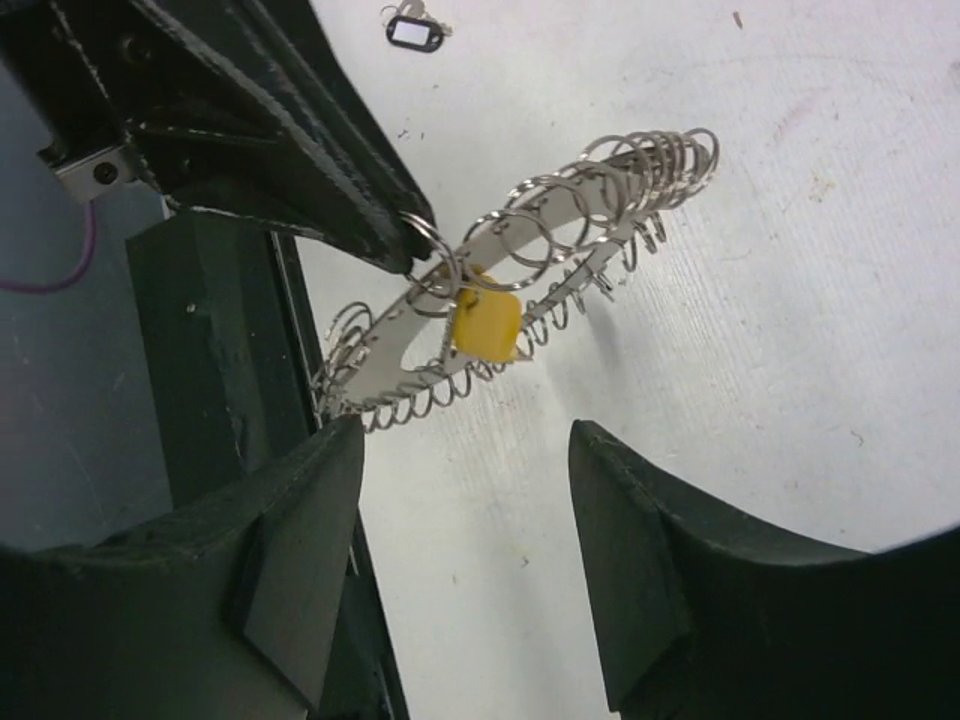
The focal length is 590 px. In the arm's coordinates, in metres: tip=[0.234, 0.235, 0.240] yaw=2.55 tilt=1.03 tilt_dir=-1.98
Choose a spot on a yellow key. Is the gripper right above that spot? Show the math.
Yellow key: pixel (488, 315)
Spot straight below the gripper: (580, 434)
Error right in the image ≈ 0.008 m, ignoring height (the point only appears left of the landing spot because of the viewpoint)
Error up in the image ≈ 0.027 m
Image right, in the arm's axes = (cos(yaw), sin(yaw)) = (cos(2.55), sin(2.55)) = (-0.830, 0.558)
Image up, in the arm's axes = (-sin(yaw), cos(yaw)) = (-0.558, -0.830)
Move = error right × image right + error up × image up = 0.008 × (-0.830, 0.558) + 0.027 × (-0.558, -0.830) = (-0.022, -0.018) m
Goal = tip + move = (0.234, 0.235) + (-0.022, -0.018) = (0.212, 0.217) m
Distance to move = √((-0.022)² + (-0.018)²) = 0.028 m
Lined up (within 0.02 m)? 0.028 ≥ 0.02, so no
